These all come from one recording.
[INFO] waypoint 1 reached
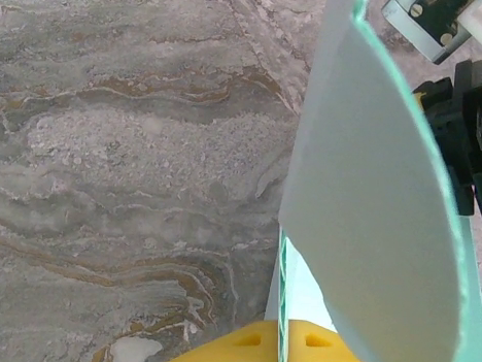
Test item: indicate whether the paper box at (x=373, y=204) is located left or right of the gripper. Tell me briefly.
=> Going by the photo, right.
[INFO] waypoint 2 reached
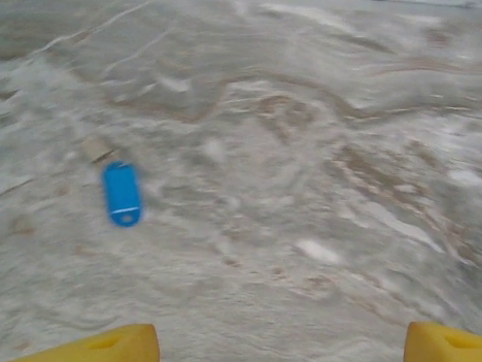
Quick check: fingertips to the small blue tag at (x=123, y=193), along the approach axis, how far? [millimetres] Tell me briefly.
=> It's 182 mm.
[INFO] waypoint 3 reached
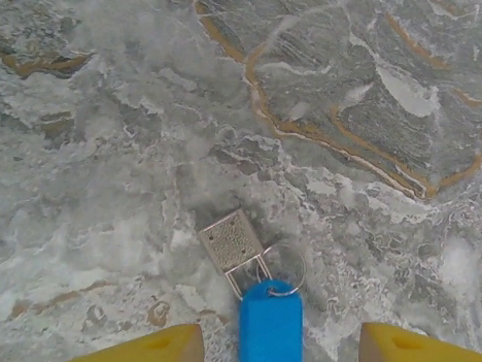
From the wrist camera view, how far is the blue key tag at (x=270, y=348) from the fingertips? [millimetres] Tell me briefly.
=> Distance is 49 mm.
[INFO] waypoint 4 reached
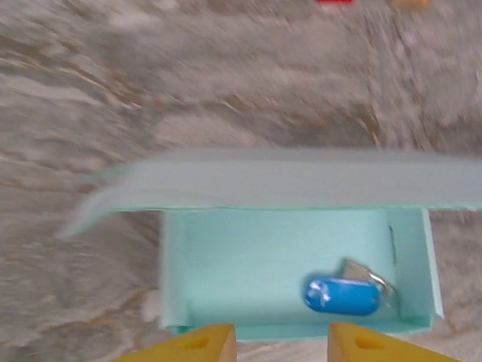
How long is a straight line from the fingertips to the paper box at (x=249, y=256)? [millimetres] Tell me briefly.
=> Looks like 175 mm.
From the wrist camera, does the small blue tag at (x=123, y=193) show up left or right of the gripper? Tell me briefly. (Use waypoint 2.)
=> It's left for the small blue tag at (x=123, y=193).
